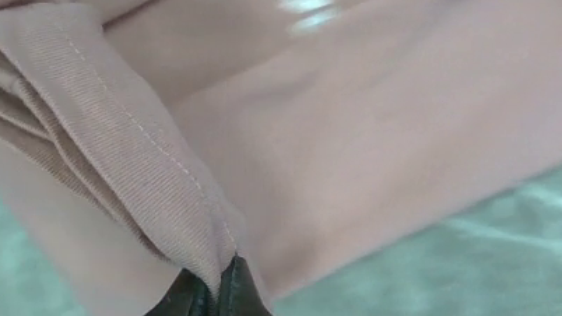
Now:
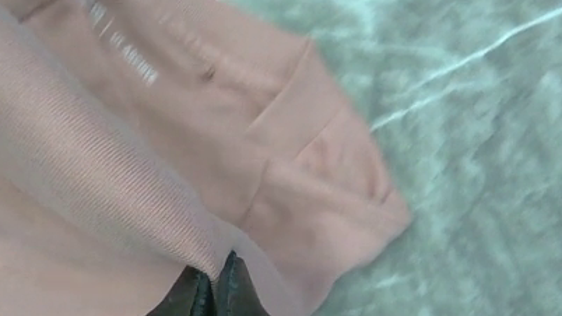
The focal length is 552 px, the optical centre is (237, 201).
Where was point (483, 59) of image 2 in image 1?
out of view
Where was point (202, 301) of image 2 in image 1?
on the gripper
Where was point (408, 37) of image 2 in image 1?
out of view
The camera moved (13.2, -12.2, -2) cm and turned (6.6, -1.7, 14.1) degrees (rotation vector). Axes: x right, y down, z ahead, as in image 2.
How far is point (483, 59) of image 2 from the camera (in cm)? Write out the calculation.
In image 1: out of view, so can't triangulate
Depth by eye ≈ 23.1 cm
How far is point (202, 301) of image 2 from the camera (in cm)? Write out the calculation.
In image 1: it moves with the camera, so can't triangulate
Depth by eye ≈ 11.0 cm
